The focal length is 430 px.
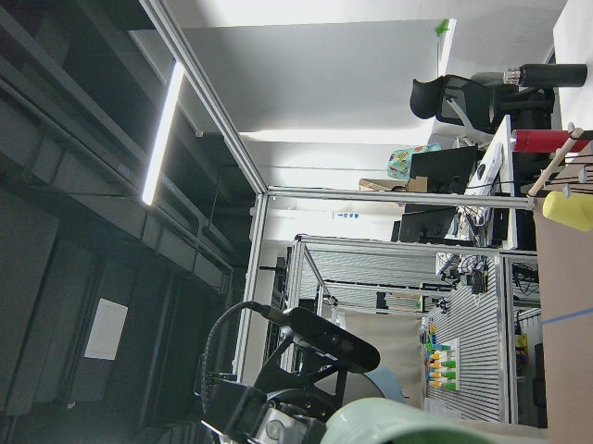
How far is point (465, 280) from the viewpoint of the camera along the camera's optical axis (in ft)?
8.04

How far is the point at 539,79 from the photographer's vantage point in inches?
52.95

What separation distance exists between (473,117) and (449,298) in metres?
1.27

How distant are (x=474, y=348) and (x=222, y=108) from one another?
1893 millimetres

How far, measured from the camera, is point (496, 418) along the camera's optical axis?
1835 mm

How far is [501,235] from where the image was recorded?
2.04 m

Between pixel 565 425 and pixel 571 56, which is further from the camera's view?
pixel 571 56

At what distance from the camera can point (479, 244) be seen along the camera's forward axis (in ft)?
7.45

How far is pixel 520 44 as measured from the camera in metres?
3.24

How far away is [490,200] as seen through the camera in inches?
55.51

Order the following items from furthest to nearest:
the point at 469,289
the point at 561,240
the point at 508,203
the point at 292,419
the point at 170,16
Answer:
the point at 469,289 → the point at 508,203 → the point at 561,240 → the point at 170,16 → the point at 292,419

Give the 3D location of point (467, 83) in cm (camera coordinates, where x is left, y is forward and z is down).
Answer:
(-111.8, 279.8, -89.8)

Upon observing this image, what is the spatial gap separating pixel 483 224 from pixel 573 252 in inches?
44.91

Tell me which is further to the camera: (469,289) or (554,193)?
(469,289)

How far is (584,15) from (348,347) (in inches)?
59.46

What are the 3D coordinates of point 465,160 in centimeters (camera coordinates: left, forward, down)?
(-86.0, 217.6, -30.6)

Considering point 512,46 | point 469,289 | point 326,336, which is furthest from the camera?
point 512,46

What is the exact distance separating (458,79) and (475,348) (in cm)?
172.0

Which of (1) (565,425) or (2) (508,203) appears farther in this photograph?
(2) (508,203)

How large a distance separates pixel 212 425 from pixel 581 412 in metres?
1.13

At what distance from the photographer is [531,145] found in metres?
1.24

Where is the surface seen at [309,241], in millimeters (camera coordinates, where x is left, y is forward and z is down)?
(-67, 2155, 108)

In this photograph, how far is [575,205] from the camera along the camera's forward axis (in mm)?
834
